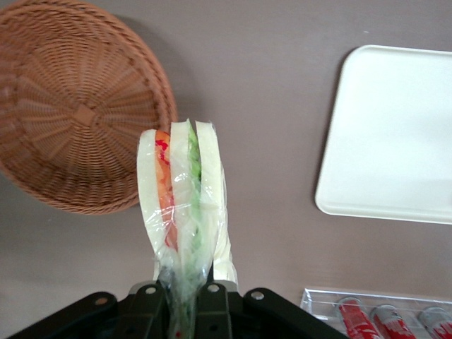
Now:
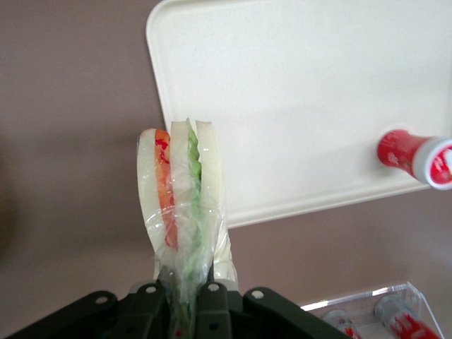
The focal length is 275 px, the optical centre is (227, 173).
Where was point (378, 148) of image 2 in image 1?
out of view
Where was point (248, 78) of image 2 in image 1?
[399, 111]
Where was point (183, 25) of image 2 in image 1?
[370, 63]
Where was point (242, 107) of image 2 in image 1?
[386, 131]
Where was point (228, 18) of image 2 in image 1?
[403, 66]
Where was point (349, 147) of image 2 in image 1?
out of view
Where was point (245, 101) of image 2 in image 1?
[390, 127]
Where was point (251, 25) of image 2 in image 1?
[418, 74]
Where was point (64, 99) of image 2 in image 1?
[266, 93]
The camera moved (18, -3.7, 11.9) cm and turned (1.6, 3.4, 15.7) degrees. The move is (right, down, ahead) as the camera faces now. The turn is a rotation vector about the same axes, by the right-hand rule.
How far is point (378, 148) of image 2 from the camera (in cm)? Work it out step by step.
In image 1: out of view, so can't triangulate
Estimated depth ≈ 36.2 cm
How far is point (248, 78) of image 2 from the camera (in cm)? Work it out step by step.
In image 1: (399, 111)
Lens distortion: small
Without the rotation = (399, 111) rotated by (-1.6, -3.4, -15.7) degrees = (355, 81)
Disparity in x = 355 − 248 = 107 px
Pixels from centre = 355 − 227 = 128 px
Depth = (focal length × move right − pixels from centre × move ahead) / disparity = (275 × 18 − 128 × 11.9) / 107 = (4950 − 1523.2) / 107 = 3426.8 / 107 = 32.0 cm
